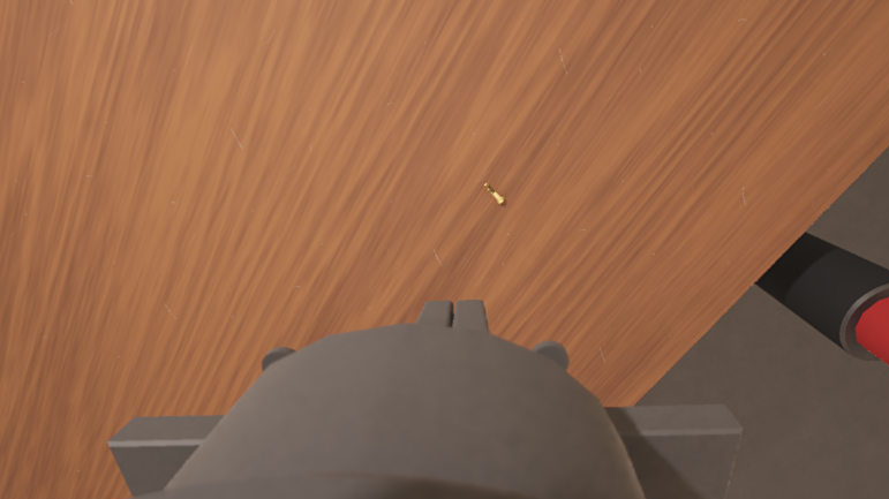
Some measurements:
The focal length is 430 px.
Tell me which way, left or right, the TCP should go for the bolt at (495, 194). Hmm, right.
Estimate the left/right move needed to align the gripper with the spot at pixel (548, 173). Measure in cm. Around 6.3 cm to the right.
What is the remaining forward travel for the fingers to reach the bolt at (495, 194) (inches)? 11.5 in in the pointing direction.
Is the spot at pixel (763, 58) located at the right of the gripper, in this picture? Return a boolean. True
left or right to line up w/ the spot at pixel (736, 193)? Right.
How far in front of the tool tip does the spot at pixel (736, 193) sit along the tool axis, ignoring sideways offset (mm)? Close to 293 mm.
